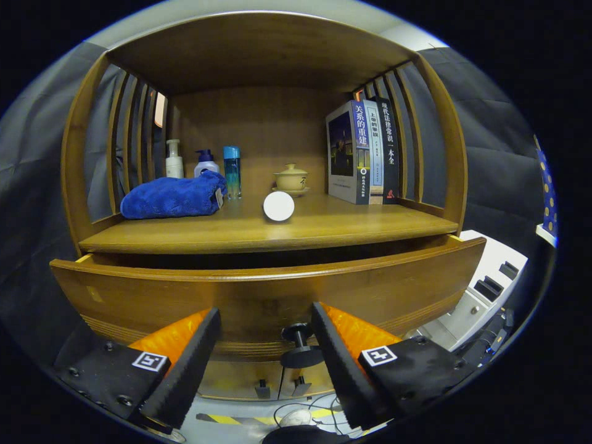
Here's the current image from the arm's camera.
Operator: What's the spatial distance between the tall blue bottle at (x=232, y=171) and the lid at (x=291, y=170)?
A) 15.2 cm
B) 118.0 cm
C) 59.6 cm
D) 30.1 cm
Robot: A
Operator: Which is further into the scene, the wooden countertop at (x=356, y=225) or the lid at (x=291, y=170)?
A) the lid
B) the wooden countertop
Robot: A
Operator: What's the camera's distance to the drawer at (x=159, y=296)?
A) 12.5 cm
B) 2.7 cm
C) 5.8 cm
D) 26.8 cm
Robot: A
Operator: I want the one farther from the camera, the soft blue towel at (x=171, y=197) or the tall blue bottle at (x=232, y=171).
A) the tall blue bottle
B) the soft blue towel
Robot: A
